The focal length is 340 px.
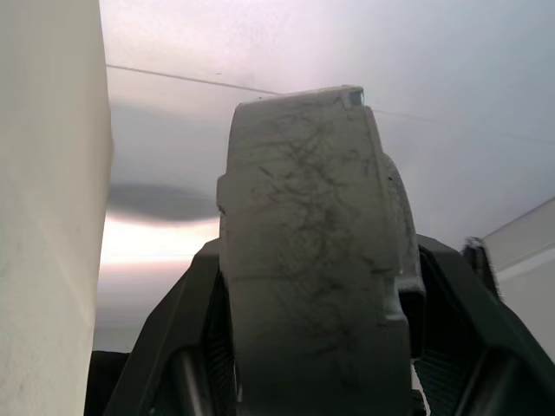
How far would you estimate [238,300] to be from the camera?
62 mm

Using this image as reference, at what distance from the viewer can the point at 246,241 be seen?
0.06m

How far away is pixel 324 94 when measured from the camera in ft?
0.26

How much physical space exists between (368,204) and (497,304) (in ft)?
0.10

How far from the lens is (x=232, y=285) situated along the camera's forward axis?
0.204ft

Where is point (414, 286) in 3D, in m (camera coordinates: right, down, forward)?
(0.026, 0.015, 0.065)

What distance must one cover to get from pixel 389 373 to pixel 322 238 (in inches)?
1.00

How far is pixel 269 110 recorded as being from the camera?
0.08 m

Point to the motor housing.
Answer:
(308, 251)

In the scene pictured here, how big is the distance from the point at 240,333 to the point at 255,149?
37 mm

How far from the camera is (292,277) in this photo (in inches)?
2.38

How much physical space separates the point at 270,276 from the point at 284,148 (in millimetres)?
27

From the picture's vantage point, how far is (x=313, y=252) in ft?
0.20

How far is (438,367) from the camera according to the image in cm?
6.7

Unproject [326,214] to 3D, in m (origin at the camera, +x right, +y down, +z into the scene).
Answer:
(0.009, 0.001, 0.063)
